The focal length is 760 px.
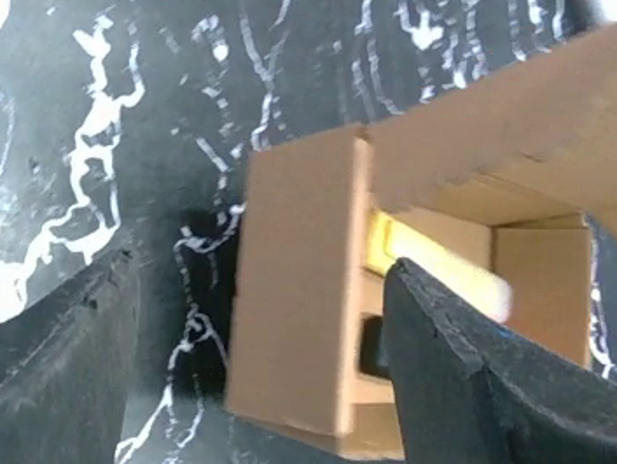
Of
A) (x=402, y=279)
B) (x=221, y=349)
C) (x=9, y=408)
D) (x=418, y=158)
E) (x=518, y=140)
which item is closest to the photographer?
(x=9, y=408)

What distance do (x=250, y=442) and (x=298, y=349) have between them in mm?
76

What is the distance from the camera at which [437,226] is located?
35.8cm

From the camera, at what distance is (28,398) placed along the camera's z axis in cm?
8.2

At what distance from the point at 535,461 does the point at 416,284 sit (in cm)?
6.1

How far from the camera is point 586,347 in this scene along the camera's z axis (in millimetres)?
360

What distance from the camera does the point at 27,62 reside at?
25.2cm

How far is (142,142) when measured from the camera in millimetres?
279

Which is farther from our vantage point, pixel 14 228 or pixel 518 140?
pixel 14 228

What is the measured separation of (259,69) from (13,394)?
25.7 centimetres

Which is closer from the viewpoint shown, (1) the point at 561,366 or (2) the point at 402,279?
(1) the point at 561,366

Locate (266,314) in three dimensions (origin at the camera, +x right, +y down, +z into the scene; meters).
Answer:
(-0.014, 0.026, 0.248)

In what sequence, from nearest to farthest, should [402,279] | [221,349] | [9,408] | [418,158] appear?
[9,408]
[402,279]
[418,158]
[221,349]

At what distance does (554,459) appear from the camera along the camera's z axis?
64 mm

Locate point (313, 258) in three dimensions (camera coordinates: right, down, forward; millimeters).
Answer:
(1, 8, 238)

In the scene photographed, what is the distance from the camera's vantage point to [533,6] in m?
0.478

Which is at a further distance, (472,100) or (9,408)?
(472,100)

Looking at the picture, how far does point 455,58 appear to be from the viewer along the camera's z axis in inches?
16.34

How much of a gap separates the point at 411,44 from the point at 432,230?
0.103 metres

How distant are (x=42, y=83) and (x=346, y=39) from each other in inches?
6.20

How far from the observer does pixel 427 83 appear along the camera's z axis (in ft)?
1.296

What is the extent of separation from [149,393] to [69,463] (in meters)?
0.173

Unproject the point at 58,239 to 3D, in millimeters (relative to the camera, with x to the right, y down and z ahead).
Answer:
(-85, 2, 253)
